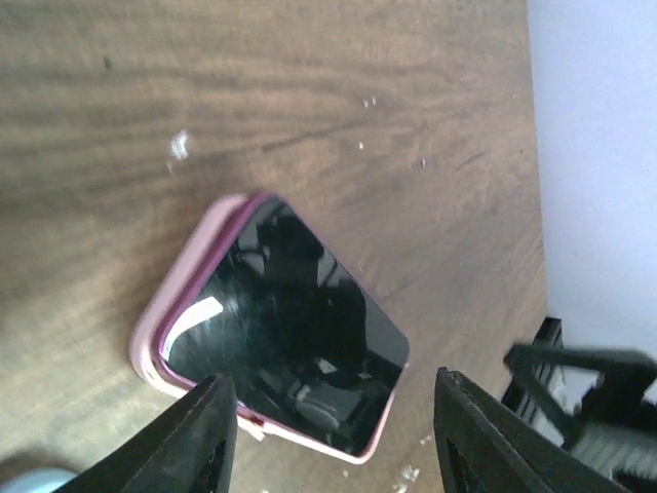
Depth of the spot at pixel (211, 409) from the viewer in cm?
7.7
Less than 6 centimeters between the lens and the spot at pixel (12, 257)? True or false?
false
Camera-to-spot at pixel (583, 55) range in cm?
46.7
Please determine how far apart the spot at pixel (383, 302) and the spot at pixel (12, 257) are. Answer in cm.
18.3
